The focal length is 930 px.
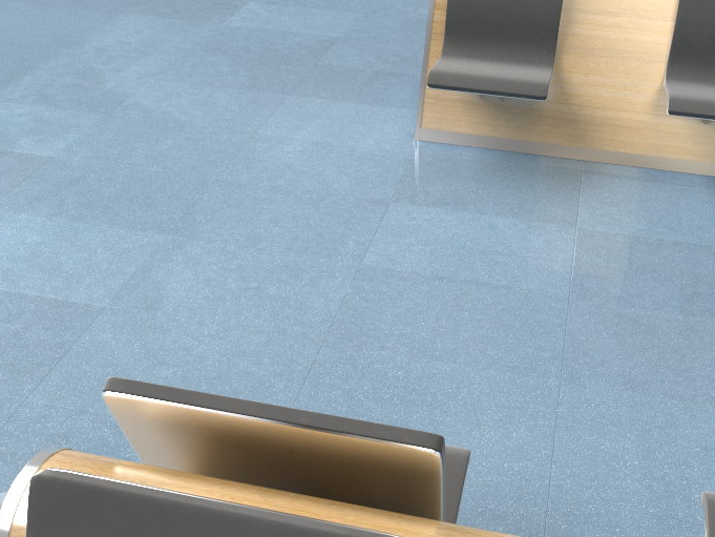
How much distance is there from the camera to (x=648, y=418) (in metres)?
2.63

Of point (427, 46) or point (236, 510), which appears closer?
point (236, 510)

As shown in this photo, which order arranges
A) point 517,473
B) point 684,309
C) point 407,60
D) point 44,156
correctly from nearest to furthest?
point 517,473 < point 684,309 < point 44,156 < point 407,60

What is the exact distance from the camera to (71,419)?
8.51ft

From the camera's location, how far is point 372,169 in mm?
3989

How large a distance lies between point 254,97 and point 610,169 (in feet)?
5.85

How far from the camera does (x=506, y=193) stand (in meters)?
3.82

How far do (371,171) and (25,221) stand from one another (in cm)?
140

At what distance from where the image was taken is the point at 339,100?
4659 mm

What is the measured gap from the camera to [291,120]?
14.5 feet

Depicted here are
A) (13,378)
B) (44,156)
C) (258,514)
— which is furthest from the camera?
(44,156)

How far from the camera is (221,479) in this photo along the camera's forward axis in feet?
4.40

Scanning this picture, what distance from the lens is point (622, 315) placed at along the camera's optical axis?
121 inches

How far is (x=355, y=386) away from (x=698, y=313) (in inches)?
48.1

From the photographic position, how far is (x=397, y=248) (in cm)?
343

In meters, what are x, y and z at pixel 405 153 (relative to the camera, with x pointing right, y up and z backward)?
(0.21, 0.51, -4.14)

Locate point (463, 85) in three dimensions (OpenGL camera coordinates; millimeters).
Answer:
(432, 743, -3789)

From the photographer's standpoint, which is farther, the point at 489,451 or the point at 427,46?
the point at 427,46

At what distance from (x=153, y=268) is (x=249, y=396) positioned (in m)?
0.80

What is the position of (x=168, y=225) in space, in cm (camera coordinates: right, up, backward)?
(-71, 16, -354)

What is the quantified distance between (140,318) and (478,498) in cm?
127

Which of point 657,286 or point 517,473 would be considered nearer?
point 517,473

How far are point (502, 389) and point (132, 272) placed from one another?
1.36 metres
